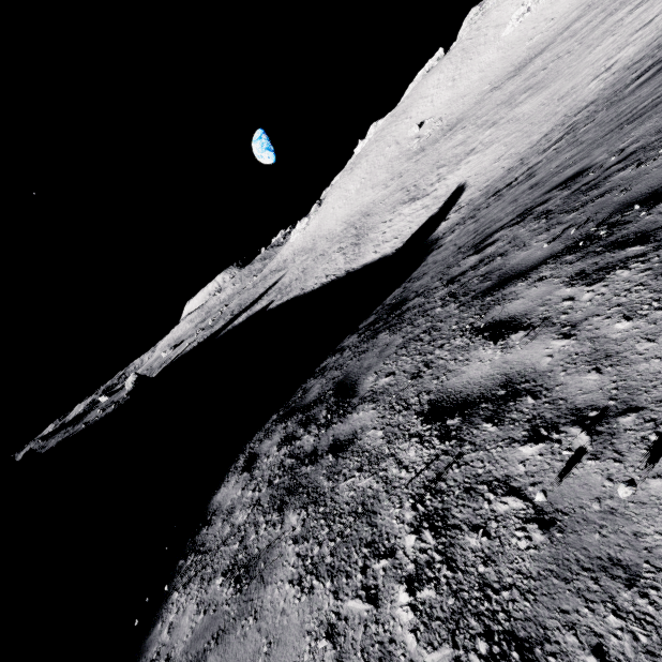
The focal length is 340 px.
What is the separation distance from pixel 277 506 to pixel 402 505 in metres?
1.69

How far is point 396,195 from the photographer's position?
46.2 m

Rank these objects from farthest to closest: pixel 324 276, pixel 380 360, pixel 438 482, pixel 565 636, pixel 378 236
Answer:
pixel 324 276 > pixel 378 236 > pixel 380 360 > pixel 438 482 > pixel 565 636

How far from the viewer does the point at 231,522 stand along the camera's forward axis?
13.1 ft

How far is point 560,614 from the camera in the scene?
1.30 metres

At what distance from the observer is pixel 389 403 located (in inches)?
145

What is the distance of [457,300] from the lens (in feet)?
16.2

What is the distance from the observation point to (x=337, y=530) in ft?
8.48

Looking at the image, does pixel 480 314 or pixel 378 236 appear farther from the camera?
pixel 378 236

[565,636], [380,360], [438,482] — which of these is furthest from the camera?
[380,360]

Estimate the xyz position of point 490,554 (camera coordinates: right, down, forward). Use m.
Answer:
(0.76, 1.06, 1.66)

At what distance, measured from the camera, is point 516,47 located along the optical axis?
5005cm

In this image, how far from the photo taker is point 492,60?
53921 mm

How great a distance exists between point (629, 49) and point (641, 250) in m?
25.6

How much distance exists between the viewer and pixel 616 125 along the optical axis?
26.8 feet

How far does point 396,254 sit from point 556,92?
16.5 m

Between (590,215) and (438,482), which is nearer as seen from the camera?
(438,482)

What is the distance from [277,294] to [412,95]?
165ft

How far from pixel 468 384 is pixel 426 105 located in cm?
7595

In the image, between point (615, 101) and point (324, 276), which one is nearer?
point (615, 101)

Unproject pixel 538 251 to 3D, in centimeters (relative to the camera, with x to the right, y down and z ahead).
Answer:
(257, -100, 427)

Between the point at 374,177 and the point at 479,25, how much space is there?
109 ft

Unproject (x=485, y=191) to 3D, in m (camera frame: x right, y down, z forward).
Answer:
(10.10, -9.16, 22.38)
